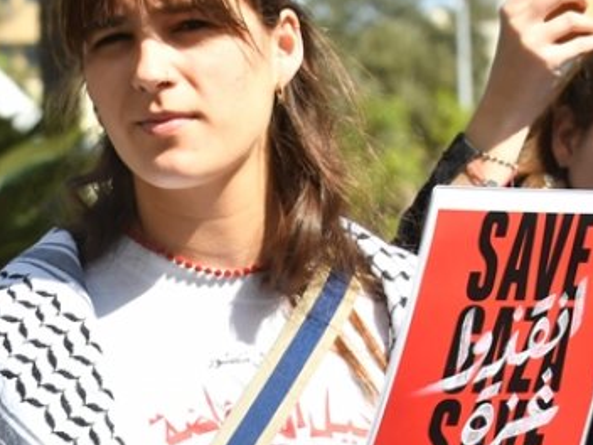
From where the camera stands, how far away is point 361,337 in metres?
2.96

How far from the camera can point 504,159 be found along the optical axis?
3.30 meters

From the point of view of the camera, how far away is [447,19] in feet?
257

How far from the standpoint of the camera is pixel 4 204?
7.73 meters

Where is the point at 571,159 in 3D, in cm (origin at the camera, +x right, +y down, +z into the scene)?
(43, -10, 386)

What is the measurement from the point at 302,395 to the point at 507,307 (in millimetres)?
289

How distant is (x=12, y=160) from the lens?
8.27 metres

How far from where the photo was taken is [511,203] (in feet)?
8.94

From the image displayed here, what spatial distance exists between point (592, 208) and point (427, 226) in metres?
0.22

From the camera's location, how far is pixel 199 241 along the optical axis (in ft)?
9.77

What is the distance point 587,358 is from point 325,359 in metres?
0.31

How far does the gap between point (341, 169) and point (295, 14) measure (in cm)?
20

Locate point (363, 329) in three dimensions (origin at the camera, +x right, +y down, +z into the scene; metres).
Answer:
(0.08, 0.13, 2.97)

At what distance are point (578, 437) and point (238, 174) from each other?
20.5 inches

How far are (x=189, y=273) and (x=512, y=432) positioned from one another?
453mm

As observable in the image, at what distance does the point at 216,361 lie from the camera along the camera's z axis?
290cm

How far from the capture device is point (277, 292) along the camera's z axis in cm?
296

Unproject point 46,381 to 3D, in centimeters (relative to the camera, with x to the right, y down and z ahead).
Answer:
(-28, 18, 279)
